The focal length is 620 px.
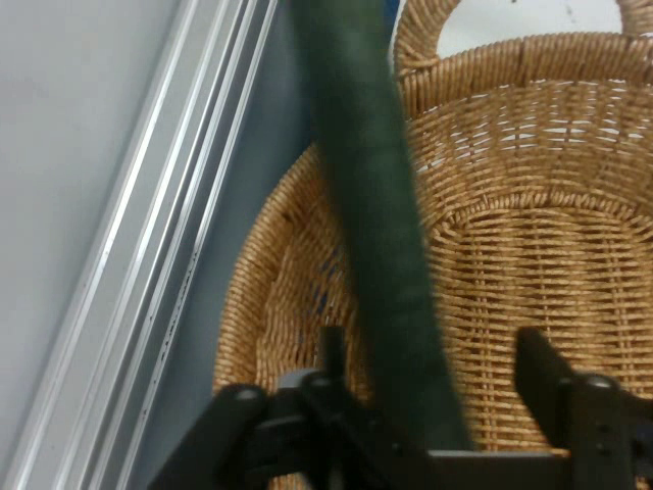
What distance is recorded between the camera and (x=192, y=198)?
37.7cm

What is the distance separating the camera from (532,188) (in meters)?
0.305

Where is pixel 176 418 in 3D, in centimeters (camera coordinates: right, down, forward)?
(-8.3, 9.5, 34.1)

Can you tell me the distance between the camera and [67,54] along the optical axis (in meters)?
0.390

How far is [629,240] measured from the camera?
0.950 feet

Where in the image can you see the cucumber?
[389,265]

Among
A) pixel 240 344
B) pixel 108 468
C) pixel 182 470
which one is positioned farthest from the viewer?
pixel 108 468

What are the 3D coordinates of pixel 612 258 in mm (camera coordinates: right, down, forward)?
(132, 7, 289)

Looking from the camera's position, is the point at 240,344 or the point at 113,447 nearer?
the point at 240,344

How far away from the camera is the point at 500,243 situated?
30.4 centimetres

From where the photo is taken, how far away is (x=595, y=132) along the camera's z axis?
0.958 ft

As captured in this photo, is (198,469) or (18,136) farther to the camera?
(18,136)

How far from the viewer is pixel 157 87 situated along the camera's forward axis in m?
0.410

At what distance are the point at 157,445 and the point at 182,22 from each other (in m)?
0.274

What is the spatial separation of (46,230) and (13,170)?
4.0cm

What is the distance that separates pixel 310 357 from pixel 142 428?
0.397 ft

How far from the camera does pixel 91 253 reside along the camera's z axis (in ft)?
1.243

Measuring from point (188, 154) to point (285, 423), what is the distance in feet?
0.943
